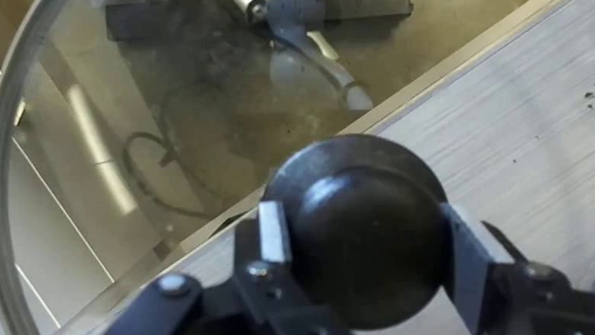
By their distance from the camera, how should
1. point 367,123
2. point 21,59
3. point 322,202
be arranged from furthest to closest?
point 367,123 → point 21,59 → point 322,202

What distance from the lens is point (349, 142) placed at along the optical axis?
0.168m

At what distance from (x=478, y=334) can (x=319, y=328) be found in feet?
0.202

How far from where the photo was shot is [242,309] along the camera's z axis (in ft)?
0.388

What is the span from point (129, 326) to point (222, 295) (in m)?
0.025

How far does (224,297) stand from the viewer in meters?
0.122

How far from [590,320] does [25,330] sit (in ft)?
0.602

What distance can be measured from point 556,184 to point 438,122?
64mm

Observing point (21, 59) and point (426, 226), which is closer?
point (426, 226)

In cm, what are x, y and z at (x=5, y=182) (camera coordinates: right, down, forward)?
(-10.8, 0.5, 20.2)

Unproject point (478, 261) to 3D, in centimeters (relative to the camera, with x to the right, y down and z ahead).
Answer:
(4.4, 2.3, 14.2)

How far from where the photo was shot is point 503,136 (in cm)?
27.9

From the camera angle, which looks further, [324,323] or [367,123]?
[367,123]

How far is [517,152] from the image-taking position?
0.917 ft

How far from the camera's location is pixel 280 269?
0.126 metres

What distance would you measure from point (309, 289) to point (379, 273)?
19 millimetres

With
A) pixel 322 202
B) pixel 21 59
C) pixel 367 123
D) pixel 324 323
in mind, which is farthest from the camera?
pixel 367 123

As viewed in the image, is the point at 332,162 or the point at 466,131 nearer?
the point at 332,162

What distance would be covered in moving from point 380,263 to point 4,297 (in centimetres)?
13.9

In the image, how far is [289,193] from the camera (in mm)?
161

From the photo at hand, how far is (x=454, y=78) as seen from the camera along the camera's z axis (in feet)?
0.912

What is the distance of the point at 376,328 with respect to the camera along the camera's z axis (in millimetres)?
154

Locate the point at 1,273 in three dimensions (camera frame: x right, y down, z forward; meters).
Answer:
(-0.108, 0.039, 0.199)
